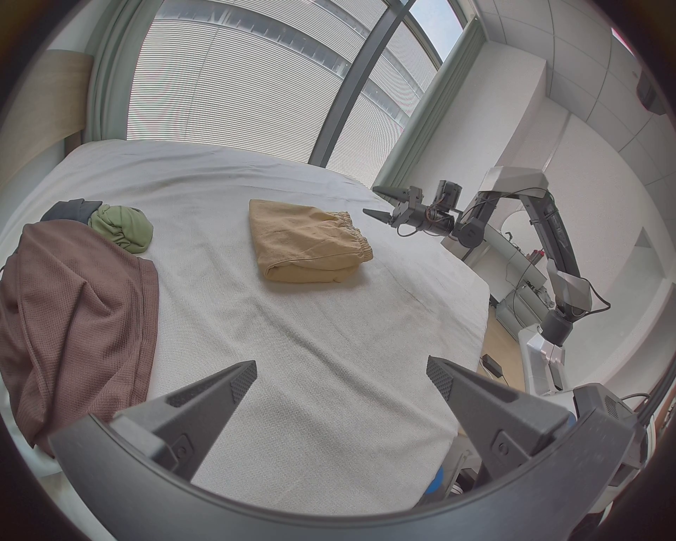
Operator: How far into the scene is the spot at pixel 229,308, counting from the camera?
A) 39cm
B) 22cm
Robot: B
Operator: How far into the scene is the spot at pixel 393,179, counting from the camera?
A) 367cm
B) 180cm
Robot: B
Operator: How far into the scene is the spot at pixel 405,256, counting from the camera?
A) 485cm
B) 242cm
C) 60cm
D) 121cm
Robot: C
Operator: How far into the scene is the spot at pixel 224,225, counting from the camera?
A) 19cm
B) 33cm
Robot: B
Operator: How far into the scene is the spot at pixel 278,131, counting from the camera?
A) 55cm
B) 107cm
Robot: B
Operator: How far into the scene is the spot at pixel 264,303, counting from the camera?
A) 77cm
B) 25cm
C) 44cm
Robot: B
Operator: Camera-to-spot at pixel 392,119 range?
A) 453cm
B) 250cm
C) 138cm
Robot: C
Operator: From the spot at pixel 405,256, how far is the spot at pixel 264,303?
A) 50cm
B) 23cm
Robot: A
